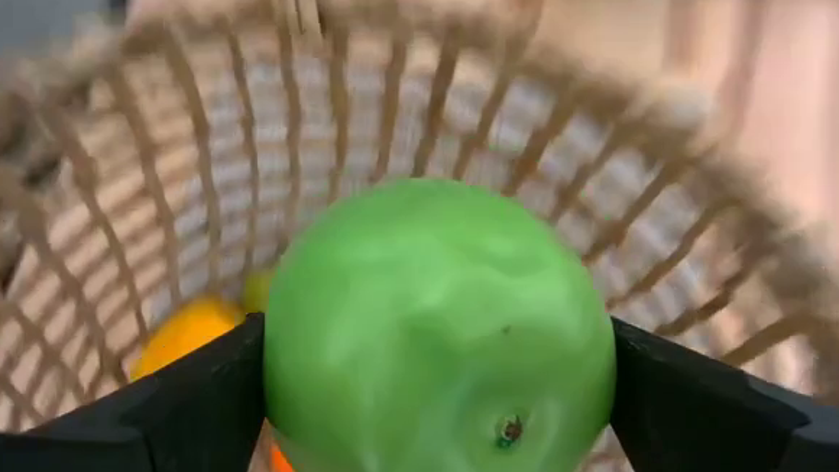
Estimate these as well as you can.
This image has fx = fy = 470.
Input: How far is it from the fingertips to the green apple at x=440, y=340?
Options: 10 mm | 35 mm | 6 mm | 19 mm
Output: 35 mm
